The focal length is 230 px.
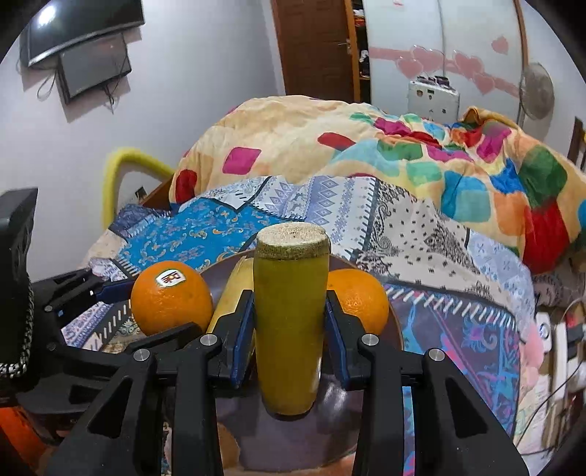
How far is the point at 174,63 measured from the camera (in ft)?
3.269

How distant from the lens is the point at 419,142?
1.661 feet

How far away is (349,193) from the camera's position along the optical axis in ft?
1.123

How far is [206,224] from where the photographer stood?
0.294 meters

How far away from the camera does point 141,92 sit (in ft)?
2.914

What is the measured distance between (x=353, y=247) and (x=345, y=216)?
5.6cm

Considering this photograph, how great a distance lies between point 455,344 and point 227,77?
2.118 m

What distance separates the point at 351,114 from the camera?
658 millimetres

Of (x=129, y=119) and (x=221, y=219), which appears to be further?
(x=129, y=119)

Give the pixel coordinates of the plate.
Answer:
(256, 442)

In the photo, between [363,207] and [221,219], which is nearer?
[363,207]

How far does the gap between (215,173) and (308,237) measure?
20.40 inches

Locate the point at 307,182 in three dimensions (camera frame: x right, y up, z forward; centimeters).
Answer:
(3.8, 10.7, 39.0)

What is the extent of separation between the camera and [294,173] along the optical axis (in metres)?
0.441

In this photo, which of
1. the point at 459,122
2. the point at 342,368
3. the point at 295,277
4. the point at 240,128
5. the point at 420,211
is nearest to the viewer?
the point at 342,368

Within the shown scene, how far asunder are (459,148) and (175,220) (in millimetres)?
885

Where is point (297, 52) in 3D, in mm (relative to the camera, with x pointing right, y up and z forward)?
(118, 2084, 1821)

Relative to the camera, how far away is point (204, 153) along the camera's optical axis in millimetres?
592
